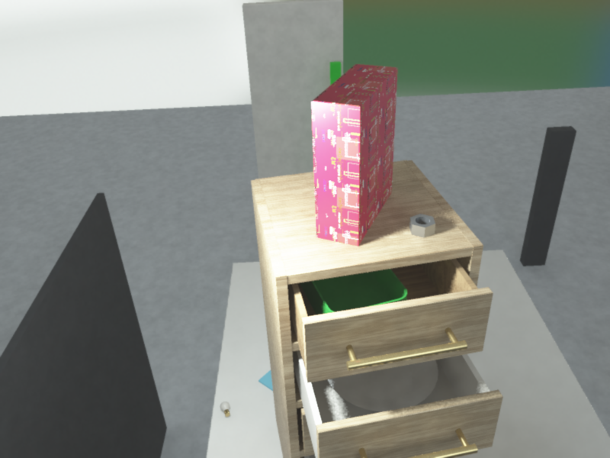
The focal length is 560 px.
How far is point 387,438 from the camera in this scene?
27.71 inches

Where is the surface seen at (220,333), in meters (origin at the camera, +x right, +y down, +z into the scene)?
(-0.404, 0.499, 2.670)

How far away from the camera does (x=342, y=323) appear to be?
66.9 cm

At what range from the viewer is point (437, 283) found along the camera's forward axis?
0.848m

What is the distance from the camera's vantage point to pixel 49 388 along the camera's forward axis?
124.8 cm

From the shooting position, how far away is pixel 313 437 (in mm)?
757

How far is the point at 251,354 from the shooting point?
1440 mm

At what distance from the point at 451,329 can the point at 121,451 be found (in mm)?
1343

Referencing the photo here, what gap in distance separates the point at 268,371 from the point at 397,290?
0.672 meters

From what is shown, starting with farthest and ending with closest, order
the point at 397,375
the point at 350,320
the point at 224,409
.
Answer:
the point at 224,409
the point at 397,375
the point at 350,320

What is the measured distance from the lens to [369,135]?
2.322 feet

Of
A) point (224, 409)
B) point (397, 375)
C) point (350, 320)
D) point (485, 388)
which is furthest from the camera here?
point (224, 409)

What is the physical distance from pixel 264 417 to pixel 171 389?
124.2cm

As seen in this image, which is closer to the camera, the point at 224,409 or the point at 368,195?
the point at 368,195

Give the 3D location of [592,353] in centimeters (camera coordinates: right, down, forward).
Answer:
(127.1, 55.1, 246.2)

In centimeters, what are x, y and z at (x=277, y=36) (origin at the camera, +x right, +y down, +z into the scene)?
(-12.5, -89.2, 258.1)

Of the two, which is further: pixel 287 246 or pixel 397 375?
pixel 397 375

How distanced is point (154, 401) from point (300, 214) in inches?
58.99

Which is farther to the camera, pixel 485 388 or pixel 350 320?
pixel 485 388

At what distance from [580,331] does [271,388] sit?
1844 mm

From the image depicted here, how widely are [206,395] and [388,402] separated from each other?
1688 mm

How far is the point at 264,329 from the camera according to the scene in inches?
59.73

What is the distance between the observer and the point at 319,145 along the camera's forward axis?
2.298 feet
